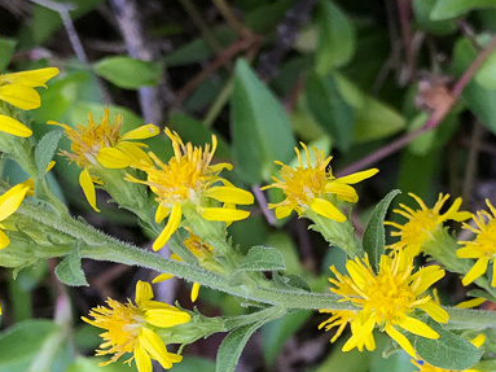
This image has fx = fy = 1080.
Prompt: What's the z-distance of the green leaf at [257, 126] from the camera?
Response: roughly 6.6 inches

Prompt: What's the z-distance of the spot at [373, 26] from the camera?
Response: roughly 7.7 inches

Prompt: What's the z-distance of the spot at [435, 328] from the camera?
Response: roughly 5.1 inches

